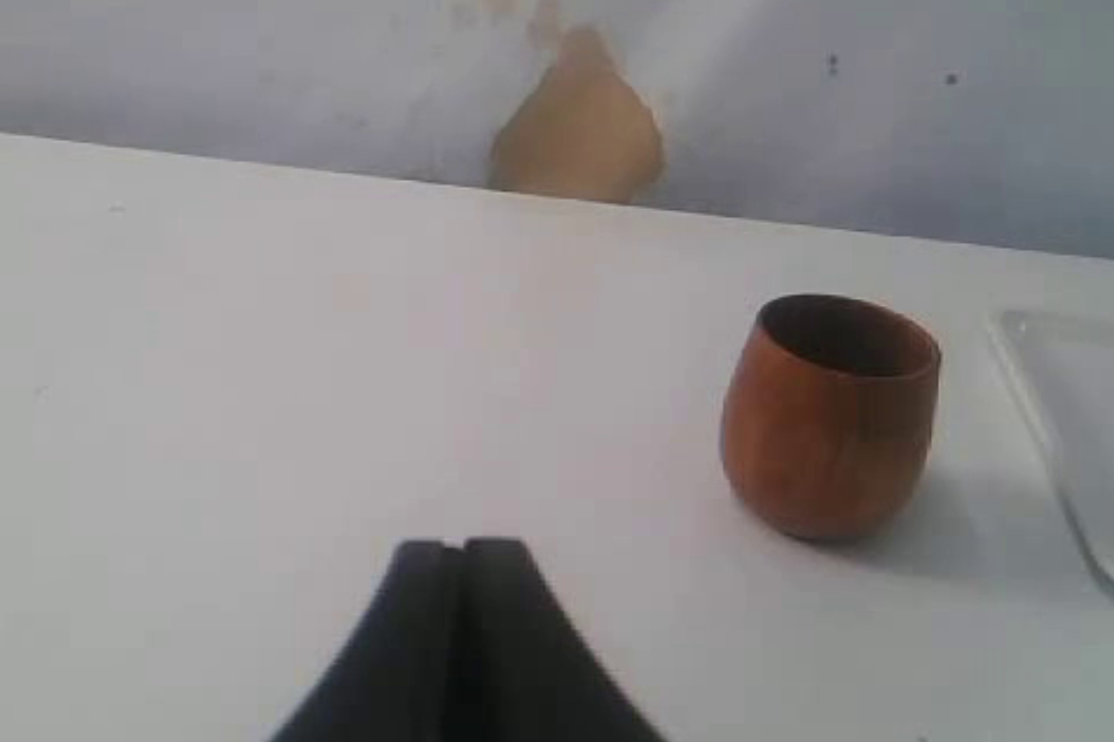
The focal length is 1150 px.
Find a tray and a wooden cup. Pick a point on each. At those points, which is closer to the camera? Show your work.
Tray: at (1101, 466), depth: about 42.3 cm
Wooden cup: at (831, 415), depth: about 33.5 cm
Depths: 33.5 < 42.3
Closer to the camera: wooden cup
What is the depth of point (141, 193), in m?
0.586
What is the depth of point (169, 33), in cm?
62.5
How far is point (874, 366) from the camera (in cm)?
37.8
